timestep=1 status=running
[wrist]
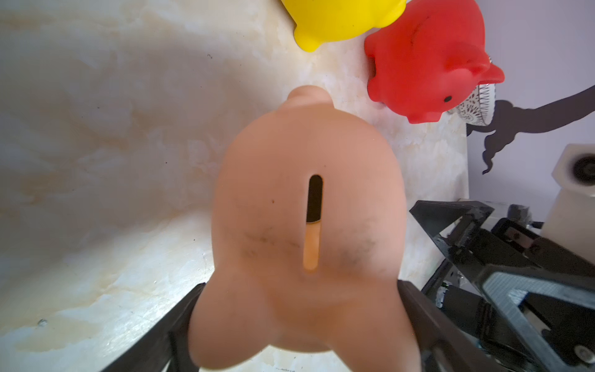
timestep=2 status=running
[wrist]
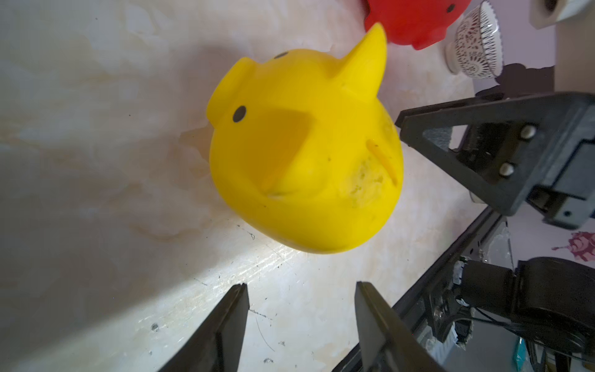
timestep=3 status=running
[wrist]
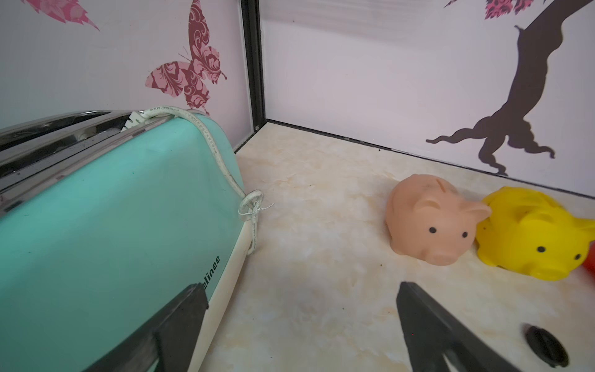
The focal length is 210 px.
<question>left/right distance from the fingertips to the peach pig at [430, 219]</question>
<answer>Right by 0.16m.</answer>
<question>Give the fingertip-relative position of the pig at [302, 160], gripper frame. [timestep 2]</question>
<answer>Right by 0.00m; up by 0.06m; forward by 0.00m.</answer>
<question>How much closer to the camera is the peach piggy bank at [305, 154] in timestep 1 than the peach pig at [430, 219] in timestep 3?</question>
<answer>0.18m.</answer>
